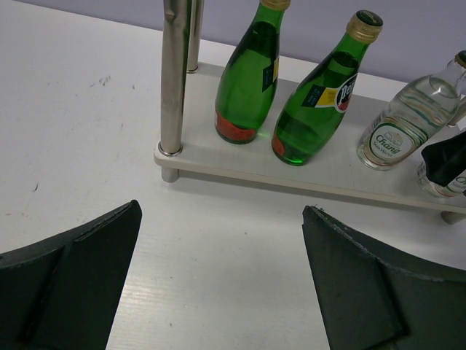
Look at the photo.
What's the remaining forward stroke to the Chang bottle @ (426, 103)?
7.2 inches
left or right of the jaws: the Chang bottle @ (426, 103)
right
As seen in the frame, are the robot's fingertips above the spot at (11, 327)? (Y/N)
Y
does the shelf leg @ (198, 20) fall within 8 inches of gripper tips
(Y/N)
N
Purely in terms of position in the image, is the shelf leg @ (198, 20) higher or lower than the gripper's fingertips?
higher
